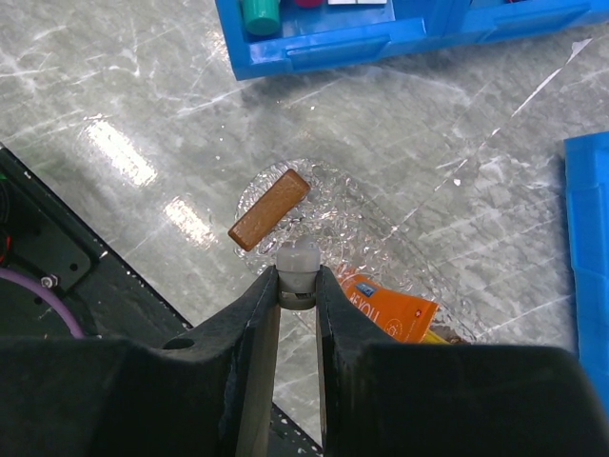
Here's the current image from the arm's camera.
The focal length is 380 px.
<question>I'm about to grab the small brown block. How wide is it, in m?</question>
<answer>I'd estimate 0.018 m.</answer>
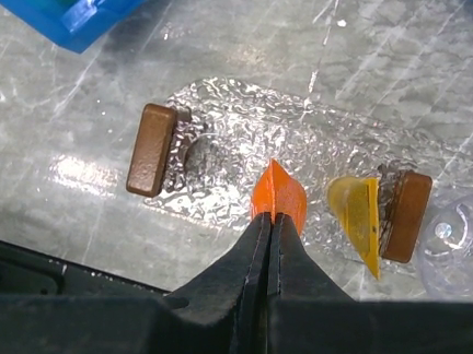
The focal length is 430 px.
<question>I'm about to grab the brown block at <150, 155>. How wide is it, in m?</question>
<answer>I'd estimate 0.021 m.</answer>
